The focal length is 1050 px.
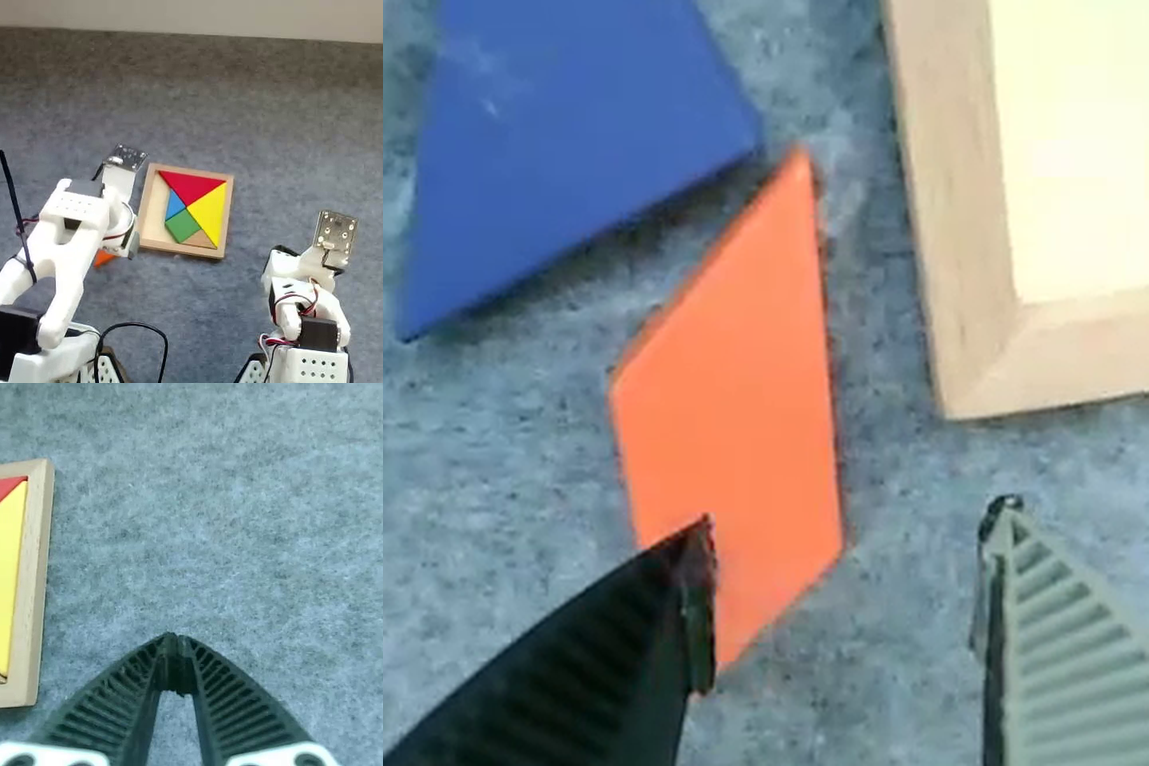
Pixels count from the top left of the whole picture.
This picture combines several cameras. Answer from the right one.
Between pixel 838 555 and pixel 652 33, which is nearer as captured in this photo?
pixel 652 33

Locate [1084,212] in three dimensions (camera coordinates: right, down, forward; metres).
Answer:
(0.036, -0.019, 0.118)

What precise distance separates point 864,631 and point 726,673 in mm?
20

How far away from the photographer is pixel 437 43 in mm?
105

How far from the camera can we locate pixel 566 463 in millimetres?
134

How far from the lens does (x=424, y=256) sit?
0.114 m

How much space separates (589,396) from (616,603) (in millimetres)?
30

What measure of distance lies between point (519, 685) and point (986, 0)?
82 millimetres

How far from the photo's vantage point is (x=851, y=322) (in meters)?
0.126

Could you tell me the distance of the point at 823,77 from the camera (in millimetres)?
115

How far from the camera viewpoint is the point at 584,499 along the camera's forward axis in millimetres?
136

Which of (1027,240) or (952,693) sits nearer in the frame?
(1027,240)

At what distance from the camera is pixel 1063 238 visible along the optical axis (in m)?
0.119

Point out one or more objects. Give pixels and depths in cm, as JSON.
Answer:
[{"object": "blue triangle", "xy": [563, 75], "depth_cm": 10.6}, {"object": "tray", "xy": [949, 191], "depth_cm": 11.2}]

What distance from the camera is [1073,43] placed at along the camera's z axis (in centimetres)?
11.1

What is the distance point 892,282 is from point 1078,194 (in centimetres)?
2.3

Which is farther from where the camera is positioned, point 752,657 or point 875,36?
point 752,657

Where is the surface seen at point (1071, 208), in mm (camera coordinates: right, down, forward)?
(34, -19, 118)
